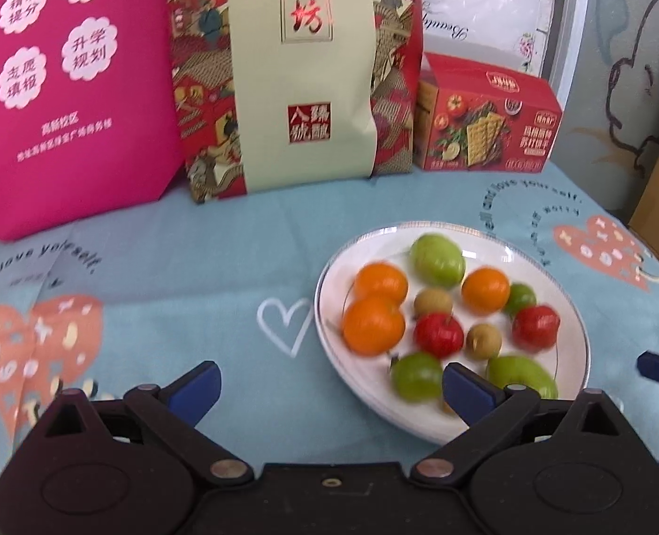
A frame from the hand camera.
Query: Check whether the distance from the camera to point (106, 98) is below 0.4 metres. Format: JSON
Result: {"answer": true}
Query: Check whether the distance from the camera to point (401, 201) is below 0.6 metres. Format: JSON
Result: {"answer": true}
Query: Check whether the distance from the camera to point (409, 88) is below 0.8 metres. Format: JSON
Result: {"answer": true}
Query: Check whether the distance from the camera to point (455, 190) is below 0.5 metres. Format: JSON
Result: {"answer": true}
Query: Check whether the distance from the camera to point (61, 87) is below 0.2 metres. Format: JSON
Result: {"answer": false}
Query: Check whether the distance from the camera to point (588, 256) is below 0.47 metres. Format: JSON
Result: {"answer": true}
